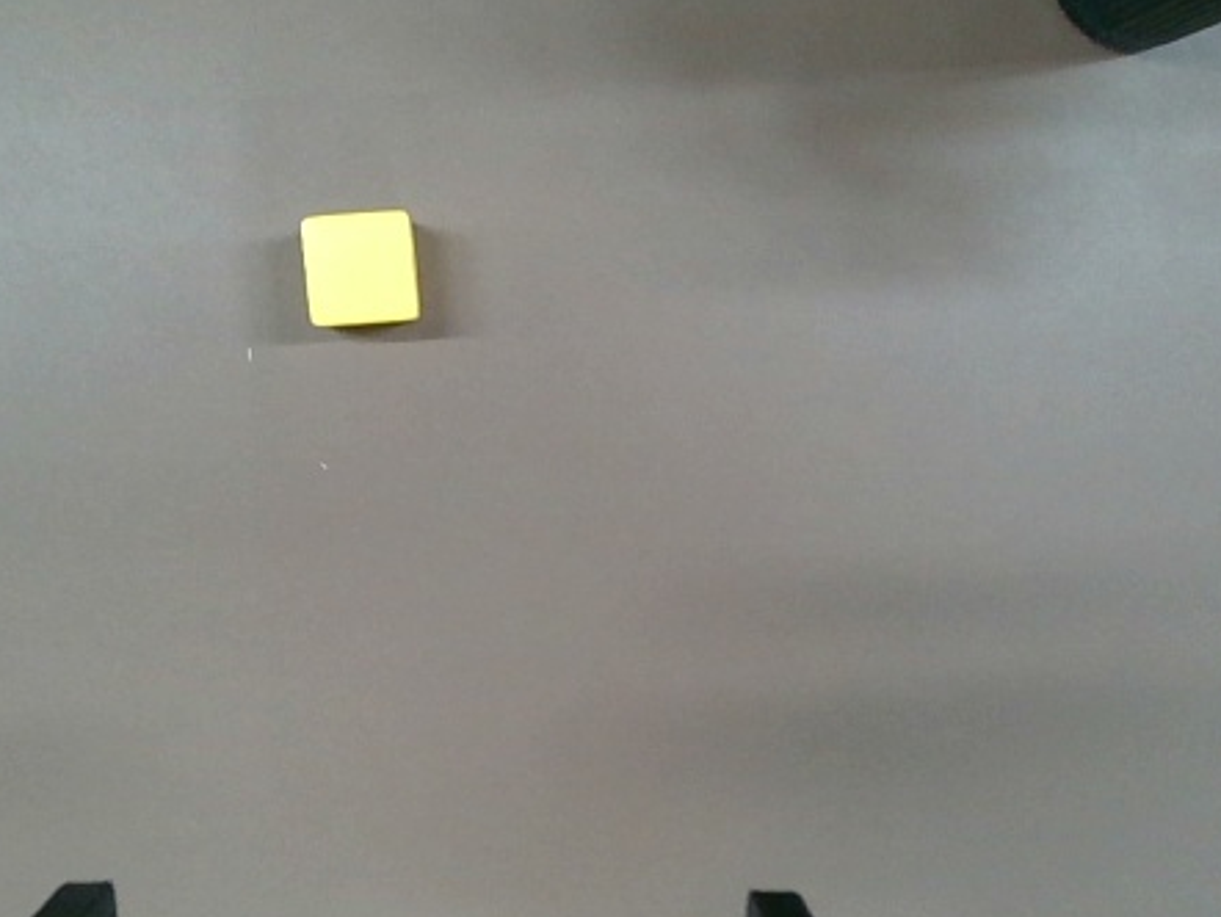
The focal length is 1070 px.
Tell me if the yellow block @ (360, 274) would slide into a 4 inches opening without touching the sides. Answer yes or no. yes
